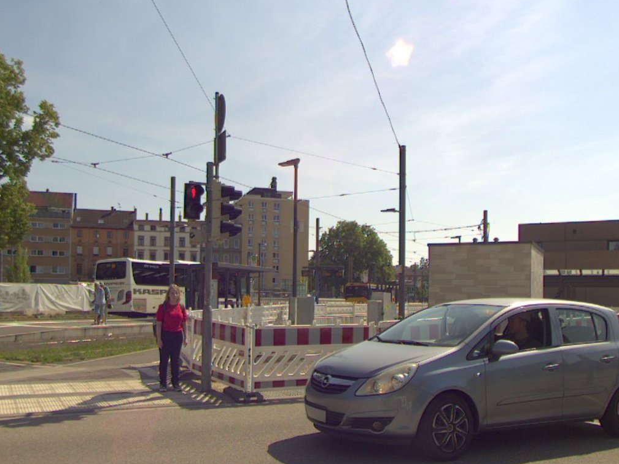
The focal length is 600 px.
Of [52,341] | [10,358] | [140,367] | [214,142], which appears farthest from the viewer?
[52,341]

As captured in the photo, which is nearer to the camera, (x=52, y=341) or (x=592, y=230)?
(x=52, y=341)

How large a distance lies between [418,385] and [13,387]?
6076 millimetres

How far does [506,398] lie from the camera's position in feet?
19.6

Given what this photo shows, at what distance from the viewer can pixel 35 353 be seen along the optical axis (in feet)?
42.4

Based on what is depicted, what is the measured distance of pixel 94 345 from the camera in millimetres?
15665

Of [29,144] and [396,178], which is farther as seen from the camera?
[29,144]

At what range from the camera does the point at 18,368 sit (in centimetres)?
1063

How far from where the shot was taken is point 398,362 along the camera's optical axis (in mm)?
5672

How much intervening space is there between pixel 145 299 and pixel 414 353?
27.6 m

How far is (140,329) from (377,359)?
1903 centimetres

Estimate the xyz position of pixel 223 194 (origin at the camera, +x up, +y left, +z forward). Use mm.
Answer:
(558, 1367, 9542)

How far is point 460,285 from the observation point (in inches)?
687

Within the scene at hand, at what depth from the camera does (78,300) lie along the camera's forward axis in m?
36.2

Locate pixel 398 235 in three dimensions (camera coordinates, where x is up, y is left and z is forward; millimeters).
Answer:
(-172, -3434, 24156)

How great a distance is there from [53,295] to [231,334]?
95.1ft

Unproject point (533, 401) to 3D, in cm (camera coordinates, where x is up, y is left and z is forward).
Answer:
(-160, -218, 605)

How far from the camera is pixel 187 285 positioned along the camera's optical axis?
30.7 meters

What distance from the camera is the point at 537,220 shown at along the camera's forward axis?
52.8 metres

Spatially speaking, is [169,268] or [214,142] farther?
[169,268]

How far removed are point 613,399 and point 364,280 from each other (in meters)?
57.1

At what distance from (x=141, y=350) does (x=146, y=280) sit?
19.1 m

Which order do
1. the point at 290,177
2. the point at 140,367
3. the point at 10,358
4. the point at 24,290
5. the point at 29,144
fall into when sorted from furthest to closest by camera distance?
the point at 29,144
the point at 24,290
the point at 290,177
the point at 10,358
the point at 140,367
